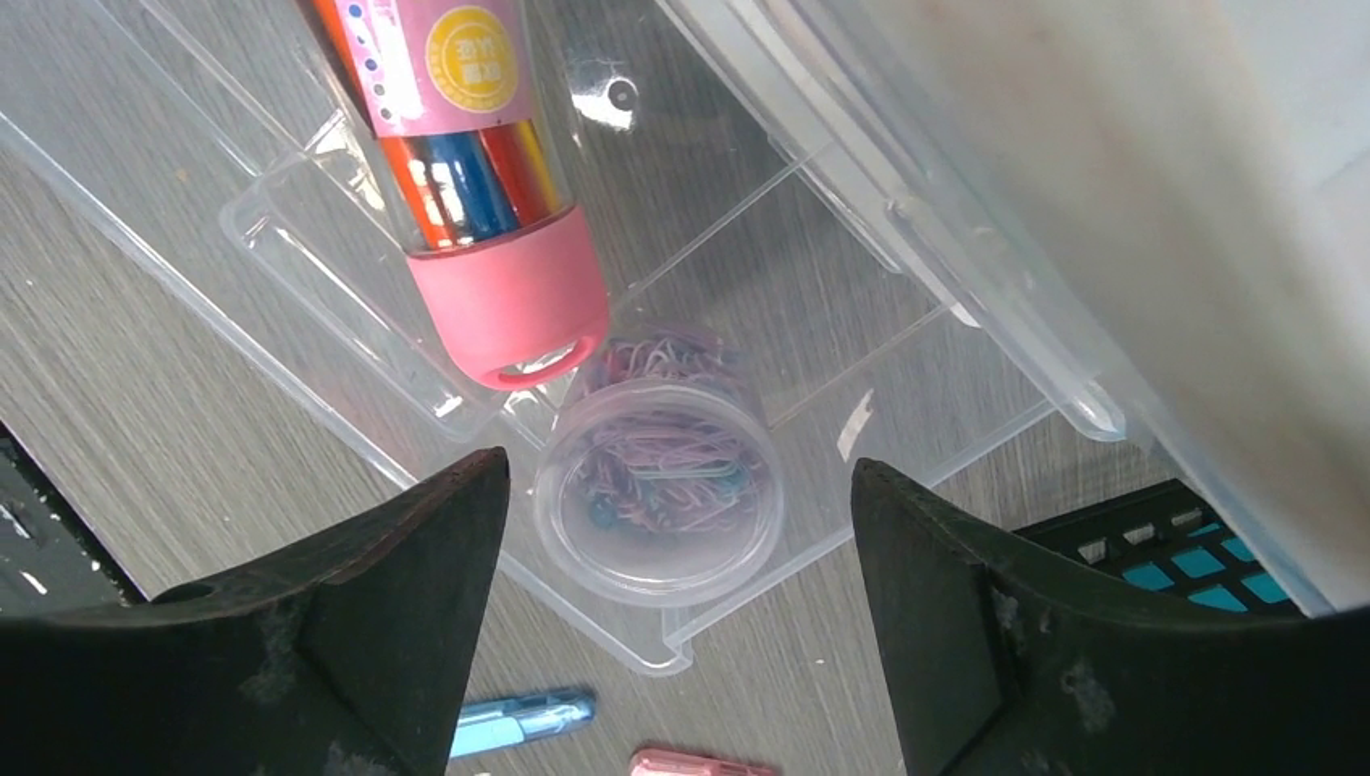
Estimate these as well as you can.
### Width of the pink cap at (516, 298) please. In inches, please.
1.6

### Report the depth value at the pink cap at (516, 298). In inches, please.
6.2

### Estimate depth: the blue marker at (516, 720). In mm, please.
349

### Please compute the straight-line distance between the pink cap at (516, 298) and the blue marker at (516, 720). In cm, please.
27.2

